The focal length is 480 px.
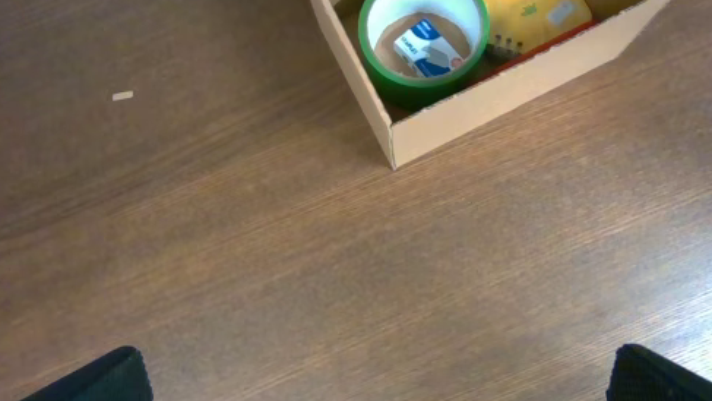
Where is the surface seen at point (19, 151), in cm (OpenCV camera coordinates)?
(-27.2, -4.0, 40.0)

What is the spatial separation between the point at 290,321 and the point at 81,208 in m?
0.190

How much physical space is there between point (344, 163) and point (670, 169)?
24.3 cm

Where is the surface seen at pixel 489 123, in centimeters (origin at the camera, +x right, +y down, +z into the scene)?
(10.2, -5.8, 35.7)

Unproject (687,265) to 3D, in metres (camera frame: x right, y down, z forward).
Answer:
(0.238, 0.047, 0.324)

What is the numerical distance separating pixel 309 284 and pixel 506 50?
0.751 feet

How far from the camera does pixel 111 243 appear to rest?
14.87 inches

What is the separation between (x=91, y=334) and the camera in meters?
0.368

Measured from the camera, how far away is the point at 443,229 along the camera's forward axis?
1.145 ft

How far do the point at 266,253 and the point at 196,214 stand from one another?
6.4cm

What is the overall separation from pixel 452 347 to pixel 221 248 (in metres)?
0.187

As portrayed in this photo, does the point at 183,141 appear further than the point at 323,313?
Yes

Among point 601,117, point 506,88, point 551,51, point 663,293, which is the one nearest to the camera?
point 551,51

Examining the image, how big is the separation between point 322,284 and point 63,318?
0.658ft

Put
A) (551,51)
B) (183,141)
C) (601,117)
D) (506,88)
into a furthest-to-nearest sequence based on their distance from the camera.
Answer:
(183,141)
(601,117)
(506,88)
(551,51)

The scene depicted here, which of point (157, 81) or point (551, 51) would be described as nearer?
point (551, 51)

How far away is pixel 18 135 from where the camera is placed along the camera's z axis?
0.402m

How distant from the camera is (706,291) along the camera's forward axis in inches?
12.58

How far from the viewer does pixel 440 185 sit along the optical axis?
13.94 inches

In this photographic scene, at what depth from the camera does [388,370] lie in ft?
1.110

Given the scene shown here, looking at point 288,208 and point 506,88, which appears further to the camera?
point 288,208

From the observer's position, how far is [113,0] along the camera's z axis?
413mm

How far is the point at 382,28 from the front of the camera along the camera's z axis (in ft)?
1.185
